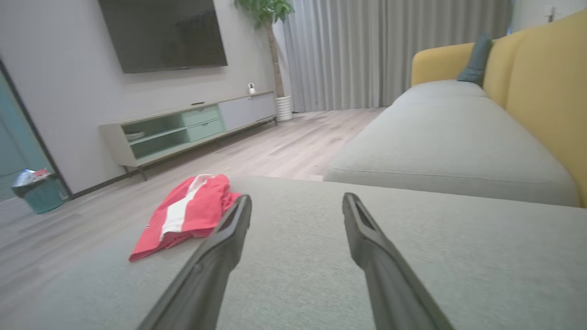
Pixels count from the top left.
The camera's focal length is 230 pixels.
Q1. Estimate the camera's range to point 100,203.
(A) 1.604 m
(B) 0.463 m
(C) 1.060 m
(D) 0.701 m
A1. A

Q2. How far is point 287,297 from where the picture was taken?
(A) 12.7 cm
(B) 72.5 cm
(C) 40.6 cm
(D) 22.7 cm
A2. D

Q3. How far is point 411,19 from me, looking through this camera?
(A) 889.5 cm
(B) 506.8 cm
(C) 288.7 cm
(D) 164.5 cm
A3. C

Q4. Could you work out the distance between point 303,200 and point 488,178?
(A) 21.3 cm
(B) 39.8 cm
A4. B

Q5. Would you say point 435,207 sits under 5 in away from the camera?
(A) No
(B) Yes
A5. A

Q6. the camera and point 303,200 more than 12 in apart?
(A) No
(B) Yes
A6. B

